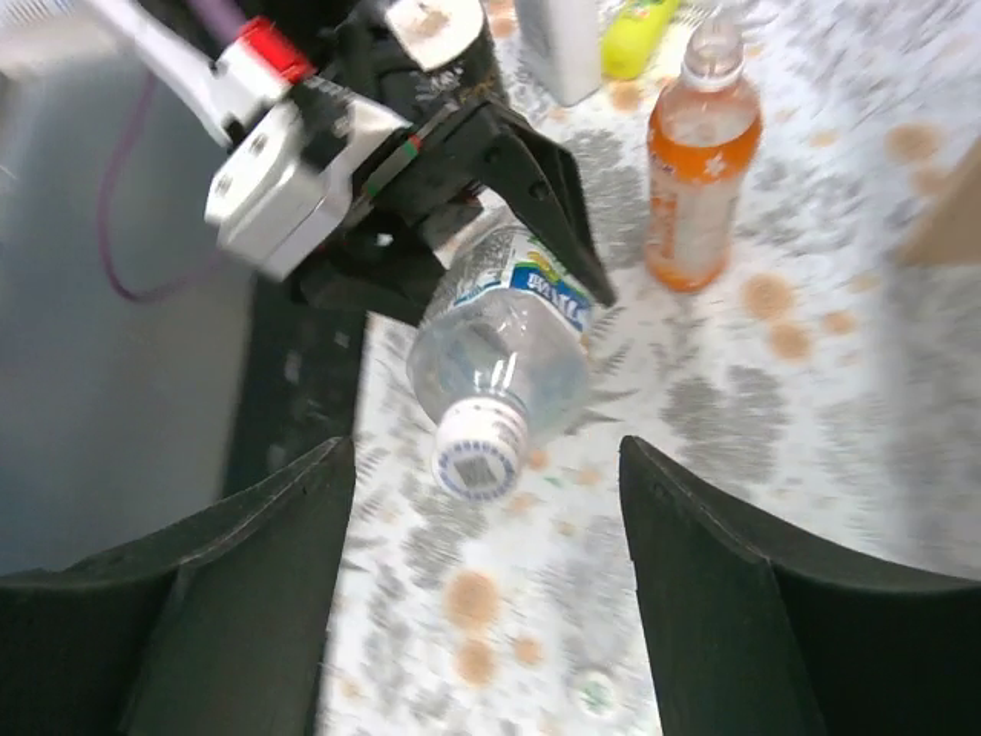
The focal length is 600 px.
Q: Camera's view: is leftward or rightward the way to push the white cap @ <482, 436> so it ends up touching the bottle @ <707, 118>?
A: Rightward.
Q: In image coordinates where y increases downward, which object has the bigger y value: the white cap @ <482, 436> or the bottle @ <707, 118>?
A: The white cap.
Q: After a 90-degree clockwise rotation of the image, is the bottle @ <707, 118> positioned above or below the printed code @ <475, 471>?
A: Below.
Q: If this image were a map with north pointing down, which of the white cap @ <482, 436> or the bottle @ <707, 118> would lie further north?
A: The white cap.
